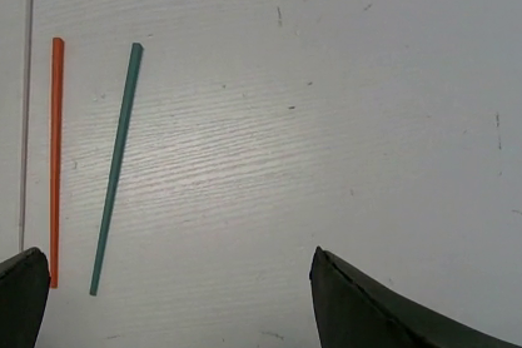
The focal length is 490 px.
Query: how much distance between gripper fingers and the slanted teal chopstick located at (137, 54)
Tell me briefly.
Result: Straight-line range from the fingertips to the slanted teal chopstick located at (137, 54): 0.254 meters.
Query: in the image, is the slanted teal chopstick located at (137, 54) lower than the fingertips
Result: No.
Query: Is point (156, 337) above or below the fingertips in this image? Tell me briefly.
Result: Point (156, 337) appears below the fingertips in the image.
